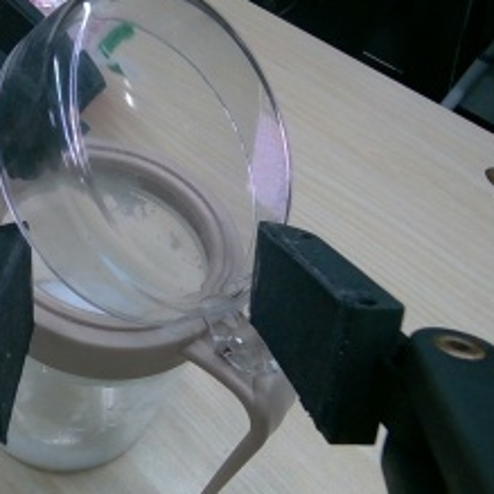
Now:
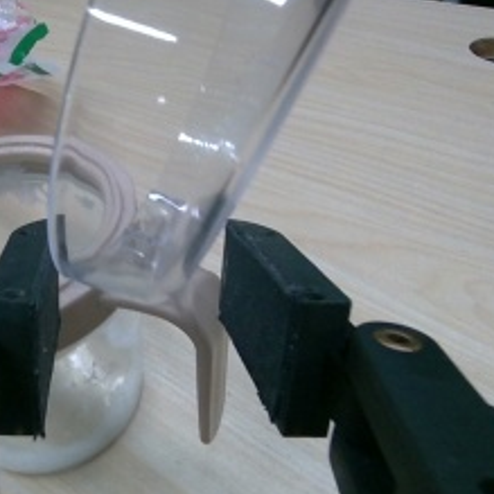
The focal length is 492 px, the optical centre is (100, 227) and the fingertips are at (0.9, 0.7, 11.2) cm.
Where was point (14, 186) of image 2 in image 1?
[119, 193]
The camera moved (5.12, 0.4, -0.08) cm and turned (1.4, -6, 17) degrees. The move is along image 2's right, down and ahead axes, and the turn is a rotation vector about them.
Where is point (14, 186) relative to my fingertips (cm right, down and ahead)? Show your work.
Same point in image 1: (119, 193)
Lens distortion: small
Without the rotation = (119, 193) rotated by (-1.4, 6, -17) degrees = (161, 193)
Shift in x = 161 - 14 = 147 px
Pixels from centre = 161 - 100 = 61 px
Depth = (focal length × move right - pixels from centre × move ahead) / shift = (492 × 5.12 - 61 × (-0.08)) / 147 = (2519.04 - (-4.88)) / 147 = 2523.92 / 147 = 17.2 cm
Right of the camera = (x - centre x) × depth / focal length = (14 - 100) × 17.2 / 492 = -3.0 cm
Down from the camera = (y - centre y) × depth / focal length = (186 - 227) × 17.2 / 492 = -1.4 cm
Offset = (right, down, depth) - fingertips = (-3.0, -1.4, 17.2) - (0.9, 0.7, 11.2) = (-3.9, -2.1, 6.0) cm
Between the fingers? no
